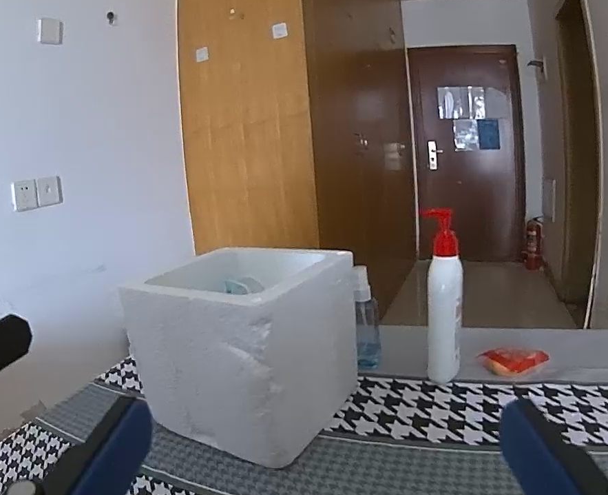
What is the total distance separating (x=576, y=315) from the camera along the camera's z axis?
2274 mm

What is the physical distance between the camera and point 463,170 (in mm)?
3635

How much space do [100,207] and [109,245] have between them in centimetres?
14.0

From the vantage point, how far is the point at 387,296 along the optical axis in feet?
8.987

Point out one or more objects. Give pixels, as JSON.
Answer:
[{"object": "blue spray bottle", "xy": [365, 323]}]

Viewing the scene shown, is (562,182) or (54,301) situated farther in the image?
(562,182)

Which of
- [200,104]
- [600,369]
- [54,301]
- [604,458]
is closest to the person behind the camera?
[604,458]

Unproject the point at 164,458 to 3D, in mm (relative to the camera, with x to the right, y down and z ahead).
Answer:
(-140, 203, 362)

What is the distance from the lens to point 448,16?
3363mm

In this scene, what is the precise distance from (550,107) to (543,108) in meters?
0.318

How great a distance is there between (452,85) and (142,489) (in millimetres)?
3912

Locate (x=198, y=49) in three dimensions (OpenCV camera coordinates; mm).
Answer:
(-448, -840, 1610)

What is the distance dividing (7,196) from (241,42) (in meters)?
1.043

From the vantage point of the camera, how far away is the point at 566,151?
2.375 meters

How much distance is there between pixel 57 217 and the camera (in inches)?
45.93

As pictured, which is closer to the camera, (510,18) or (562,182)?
(562,182)

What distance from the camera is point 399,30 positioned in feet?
10.989

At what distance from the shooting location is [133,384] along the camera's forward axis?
514 millimetres
